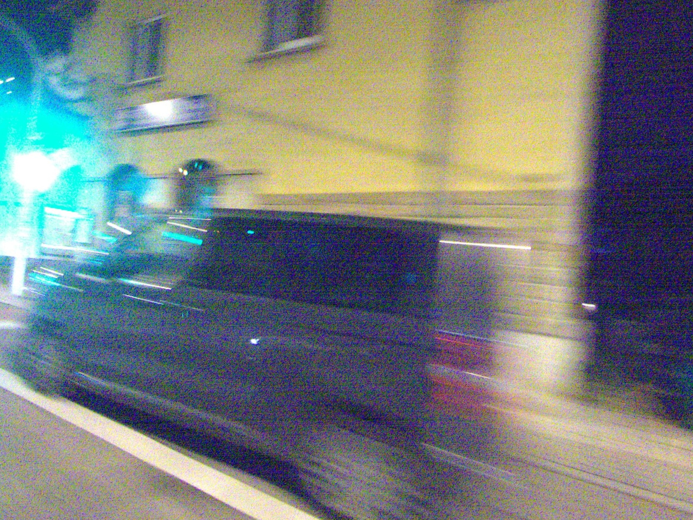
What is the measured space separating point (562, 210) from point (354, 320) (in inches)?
160

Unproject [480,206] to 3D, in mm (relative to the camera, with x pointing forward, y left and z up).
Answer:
(5959, -1848, 718)

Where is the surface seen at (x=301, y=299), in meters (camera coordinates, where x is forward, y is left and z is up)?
(2.72, 0.29, -0.24)

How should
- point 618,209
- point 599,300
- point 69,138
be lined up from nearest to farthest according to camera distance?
point 69,138
point 599,300
point 618,209

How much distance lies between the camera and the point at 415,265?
8.28 feet

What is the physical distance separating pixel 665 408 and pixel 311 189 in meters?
6.40

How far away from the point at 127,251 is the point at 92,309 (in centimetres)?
55

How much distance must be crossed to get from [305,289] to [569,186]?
429cm

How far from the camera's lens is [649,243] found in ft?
140

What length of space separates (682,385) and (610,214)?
49.0m

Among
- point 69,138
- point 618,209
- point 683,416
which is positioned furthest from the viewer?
point 618,209

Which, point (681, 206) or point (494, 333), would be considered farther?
point (681, 206)

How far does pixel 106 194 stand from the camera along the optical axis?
10317 millimetres

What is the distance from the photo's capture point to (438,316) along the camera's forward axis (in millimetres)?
2387

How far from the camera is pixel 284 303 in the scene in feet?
9.17

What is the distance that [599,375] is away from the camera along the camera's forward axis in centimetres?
810

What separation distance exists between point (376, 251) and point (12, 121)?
2484 cm

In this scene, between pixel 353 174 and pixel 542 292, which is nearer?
pixel 542 292

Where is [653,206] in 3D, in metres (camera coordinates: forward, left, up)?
(44.52, -31.52, 5.33)

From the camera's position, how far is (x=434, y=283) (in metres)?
2.52

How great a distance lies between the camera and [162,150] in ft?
30.4

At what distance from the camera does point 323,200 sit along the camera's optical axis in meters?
7.16

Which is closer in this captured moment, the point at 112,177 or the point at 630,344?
the point at 112,177
